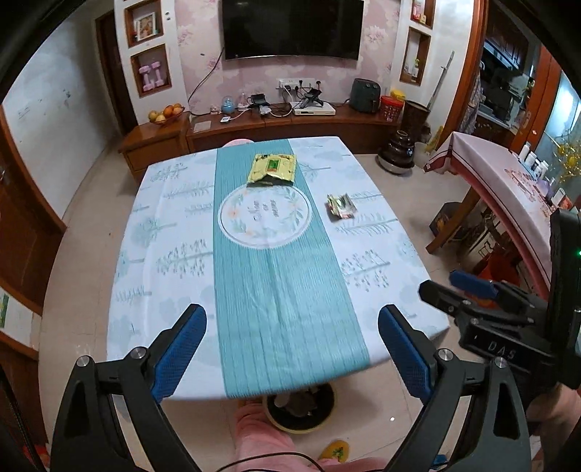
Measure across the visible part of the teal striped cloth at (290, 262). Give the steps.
Physical size ≈ 22.5 cm
Endpoints: (214, 276), (334, 255)
Size in the image = √((334 - 214)² + (276 - 255)²) = 122 px
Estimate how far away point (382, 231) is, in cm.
45.4
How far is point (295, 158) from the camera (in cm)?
58.8
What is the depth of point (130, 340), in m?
0.301
